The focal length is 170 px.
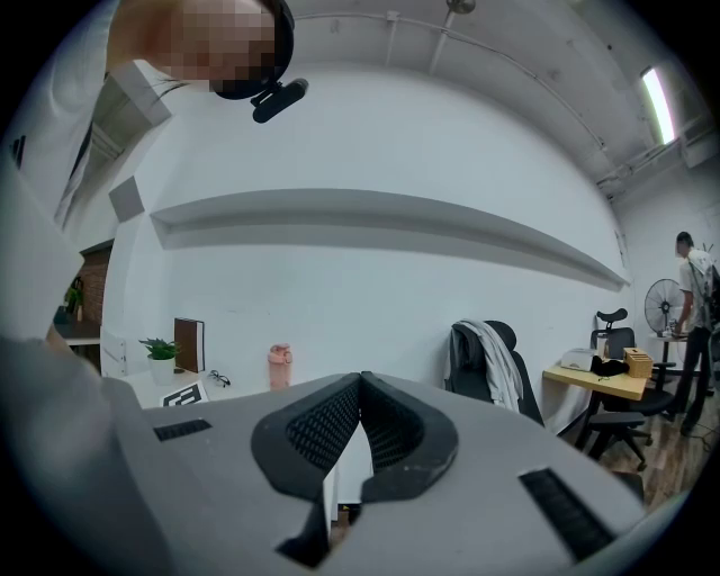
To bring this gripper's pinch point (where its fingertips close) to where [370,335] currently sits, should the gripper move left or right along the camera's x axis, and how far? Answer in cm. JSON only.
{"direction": "right", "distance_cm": 4.4}

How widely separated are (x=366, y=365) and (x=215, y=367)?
639 millimetres

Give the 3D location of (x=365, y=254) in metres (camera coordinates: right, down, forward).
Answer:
(0.017, -0.133, 0.655)

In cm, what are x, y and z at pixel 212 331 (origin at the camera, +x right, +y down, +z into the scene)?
(-62.8, 17.9, 57.4)

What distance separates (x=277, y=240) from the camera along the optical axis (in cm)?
64.1

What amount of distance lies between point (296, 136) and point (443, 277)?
0.860 meters

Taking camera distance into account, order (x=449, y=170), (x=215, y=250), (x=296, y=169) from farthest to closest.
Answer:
(x=215, y=250)
(x=449, y=170)
(x=296, y=169)

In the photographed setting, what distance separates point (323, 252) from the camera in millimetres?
646

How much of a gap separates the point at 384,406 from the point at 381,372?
58.6 cm

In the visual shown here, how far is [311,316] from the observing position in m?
0.612

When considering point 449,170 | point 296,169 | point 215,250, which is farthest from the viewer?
point 215,250

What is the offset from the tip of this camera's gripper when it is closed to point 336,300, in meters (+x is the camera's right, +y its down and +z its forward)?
(-0.081, -0.008, 0.519)

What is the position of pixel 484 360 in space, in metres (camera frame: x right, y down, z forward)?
(0.387, 0.225, 0.442)

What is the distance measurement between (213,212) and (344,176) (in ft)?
1.997

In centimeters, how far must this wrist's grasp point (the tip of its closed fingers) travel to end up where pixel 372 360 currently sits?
54.6

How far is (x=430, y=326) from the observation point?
63.6cm

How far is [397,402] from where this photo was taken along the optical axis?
0.070m

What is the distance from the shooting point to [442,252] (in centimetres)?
68.0

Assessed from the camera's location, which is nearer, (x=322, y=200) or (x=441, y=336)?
(x=322, y=200)

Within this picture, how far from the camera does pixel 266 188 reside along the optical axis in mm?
502

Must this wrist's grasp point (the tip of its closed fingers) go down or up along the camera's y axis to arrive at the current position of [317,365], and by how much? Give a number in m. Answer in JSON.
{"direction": "down", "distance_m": 0.229}

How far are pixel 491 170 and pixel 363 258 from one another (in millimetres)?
761

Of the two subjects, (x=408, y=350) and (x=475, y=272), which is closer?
(x=408, y=350)

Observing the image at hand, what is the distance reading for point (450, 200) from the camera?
0.541 meters

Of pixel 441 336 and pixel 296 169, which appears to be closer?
pixel 296 169

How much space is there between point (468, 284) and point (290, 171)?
2.754 ft

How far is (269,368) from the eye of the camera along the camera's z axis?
574 millimetres
